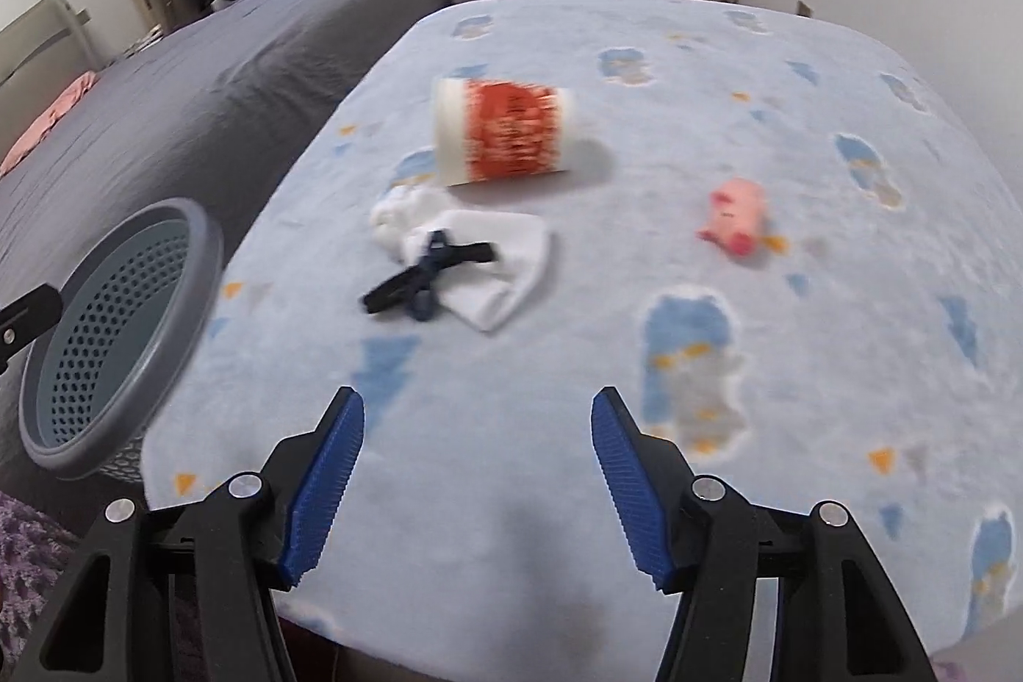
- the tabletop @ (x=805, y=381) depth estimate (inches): 6.7
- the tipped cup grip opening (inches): 2.9
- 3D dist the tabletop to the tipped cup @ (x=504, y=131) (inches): 8.1
